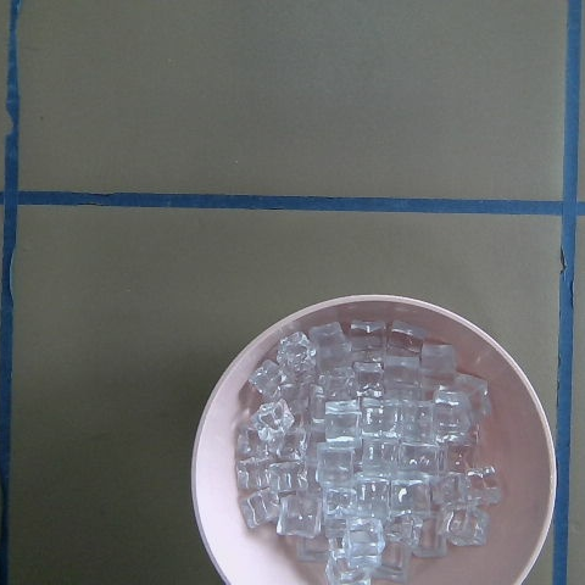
Quick check: width of the ice @ <260, 508>?
1 inch.
